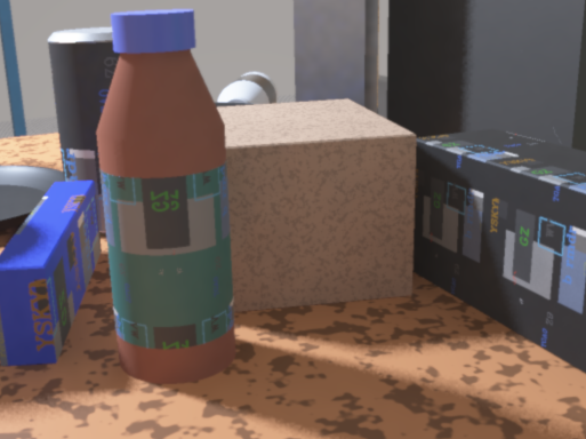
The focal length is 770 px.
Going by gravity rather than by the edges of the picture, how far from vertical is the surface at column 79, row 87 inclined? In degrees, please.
0
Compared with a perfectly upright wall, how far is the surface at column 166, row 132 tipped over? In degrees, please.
22
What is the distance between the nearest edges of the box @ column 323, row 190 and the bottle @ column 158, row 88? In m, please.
0.014
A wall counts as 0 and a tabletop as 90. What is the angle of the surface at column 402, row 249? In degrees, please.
0
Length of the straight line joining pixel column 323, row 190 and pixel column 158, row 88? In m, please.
0.106
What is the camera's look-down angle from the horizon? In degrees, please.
17
